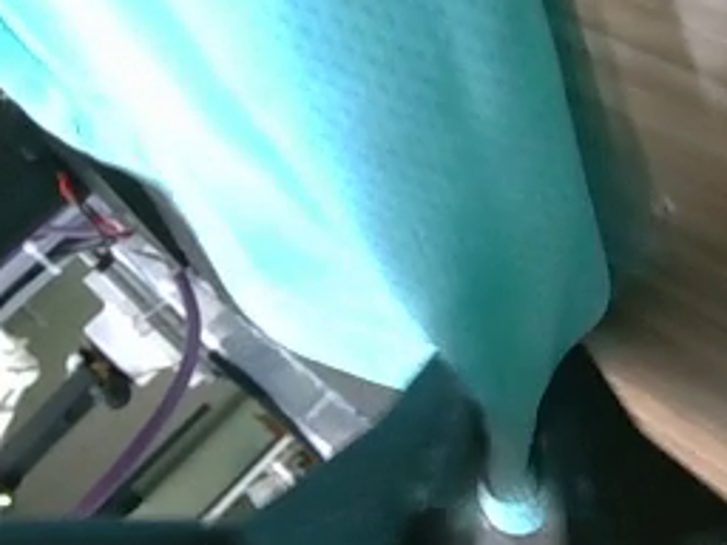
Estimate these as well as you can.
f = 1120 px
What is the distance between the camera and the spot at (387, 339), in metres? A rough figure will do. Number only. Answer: 0.16
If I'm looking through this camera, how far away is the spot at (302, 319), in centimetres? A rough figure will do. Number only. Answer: 18
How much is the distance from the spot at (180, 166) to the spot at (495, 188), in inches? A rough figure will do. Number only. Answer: 3
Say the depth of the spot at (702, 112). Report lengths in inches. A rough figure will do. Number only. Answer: 3
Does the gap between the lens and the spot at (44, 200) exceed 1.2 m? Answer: No.
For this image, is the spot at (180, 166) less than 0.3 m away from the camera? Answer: Yes.
